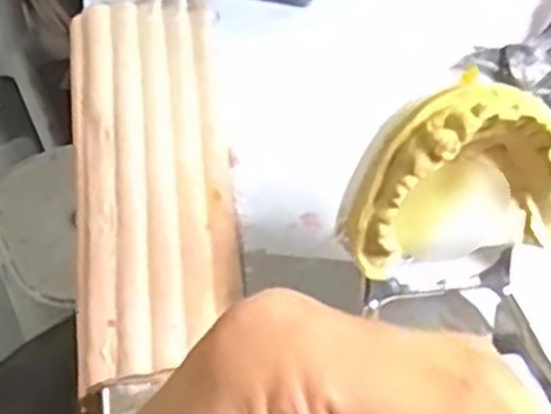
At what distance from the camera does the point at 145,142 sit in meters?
0.35

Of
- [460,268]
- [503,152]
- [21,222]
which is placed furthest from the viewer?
[21,222]

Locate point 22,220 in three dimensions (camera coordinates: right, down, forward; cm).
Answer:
(-30.9, 1.6, 105.9)

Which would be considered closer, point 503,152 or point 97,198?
point 503,152

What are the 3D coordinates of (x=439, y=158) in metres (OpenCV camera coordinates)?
(0.044, -0.013, 0.240)

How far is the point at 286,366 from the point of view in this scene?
16.0cm

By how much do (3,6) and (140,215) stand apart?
45.57 inches

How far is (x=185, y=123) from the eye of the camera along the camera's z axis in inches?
14.27

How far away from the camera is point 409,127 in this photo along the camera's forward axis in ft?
0.82

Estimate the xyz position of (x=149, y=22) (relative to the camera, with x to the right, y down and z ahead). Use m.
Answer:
(-0.057, -0.083, 0.400)

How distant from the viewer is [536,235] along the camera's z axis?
0.27 meters

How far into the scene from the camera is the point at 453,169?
0.26 meters

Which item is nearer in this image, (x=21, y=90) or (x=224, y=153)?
(x=224, y=153)

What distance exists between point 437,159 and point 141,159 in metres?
0.15

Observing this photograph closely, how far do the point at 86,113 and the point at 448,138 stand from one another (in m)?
0.18

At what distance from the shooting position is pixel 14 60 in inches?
57.72

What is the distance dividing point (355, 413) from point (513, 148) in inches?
5.08

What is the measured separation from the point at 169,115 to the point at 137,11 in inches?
2.65

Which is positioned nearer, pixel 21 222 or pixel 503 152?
pixel 503 152

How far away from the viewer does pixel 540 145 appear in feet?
0.81

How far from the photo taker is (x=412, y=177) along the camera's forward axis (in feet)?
0.80

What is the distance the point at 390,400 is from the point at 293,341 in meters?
0.02

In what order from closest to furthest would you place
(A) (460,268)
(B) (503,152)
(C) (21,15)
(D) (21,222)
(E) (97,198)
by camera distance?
(B) (503,152)
(A) (460,268)
(E) (97,198)
(D) (21,222)
(C) (21,15)
